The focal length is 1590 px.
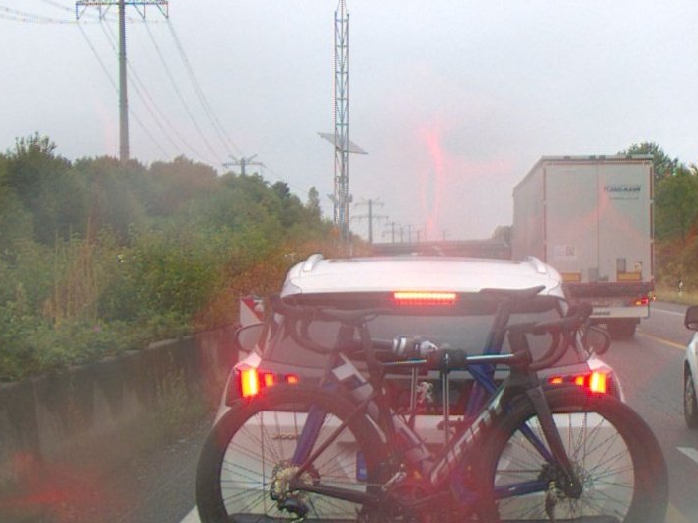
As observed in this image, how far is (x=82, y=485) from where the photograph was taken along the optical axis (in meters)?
10.5

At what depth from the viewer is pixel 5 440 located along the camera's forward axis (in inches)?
376

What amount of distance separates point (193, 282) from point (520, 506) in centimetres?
1232

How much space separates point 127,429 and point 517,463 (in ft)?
24.0

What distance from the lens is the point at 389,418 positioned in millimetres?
5776

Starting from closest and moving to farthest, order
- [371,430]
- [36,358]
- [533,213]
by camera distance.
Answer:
[371,430]
[36,358]
[533,213]

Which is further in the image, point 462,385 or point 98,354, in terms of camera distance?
point 98,354

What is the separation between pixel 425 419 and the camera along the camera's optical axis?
5.92 m

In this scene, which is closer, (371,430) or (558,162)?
(371,430)

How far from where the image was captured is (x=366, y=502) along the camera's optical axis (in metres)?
5.63

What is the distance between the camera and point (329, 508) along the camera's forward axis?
224 inches

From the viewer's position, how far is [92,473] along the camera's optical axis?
10.4 m

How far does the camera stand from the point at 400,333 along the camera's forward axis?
6417 millimetres

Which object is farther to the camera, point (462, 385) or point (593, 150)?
point (593, 150)

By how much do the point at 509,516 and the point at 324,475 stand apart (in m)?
0.89

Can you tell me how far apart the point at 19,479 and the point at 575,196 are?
27439 mm

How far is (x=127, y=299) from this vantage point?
17.0 m

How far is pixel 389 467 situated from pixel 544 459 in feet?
2.29

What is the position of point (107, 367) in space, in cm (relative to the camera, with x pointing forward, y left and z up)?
(1254, 187, -78)

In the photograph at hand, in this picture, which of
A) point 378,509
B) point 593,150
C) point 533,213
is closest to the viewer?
point 378,509

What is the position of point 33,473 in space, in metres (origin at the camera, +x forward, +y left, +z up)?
(10.03, 1.95, -1.25)

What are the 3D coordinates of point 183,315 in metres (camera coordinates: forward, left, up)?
(17.43, 1.79, -0.55)

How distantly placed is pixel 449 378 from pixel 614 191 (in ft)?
100
